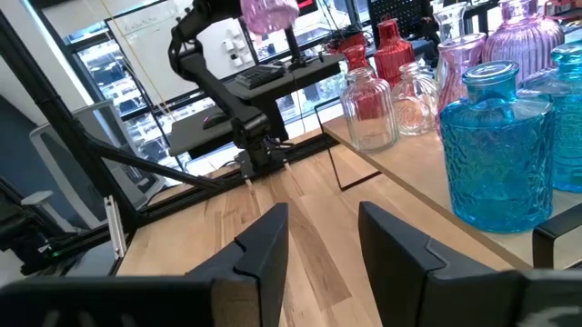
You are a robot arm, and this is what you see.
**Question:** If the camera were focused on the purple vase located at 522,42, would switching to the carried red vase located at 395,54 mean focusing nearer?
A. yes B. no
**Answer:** B

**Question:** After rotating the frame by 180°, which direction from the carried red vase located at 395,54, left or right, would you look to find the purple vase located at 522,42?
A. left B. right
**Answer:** A

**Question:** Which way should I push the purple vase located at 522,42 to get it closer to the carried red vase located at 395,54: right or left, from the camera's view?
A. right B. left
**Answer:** B

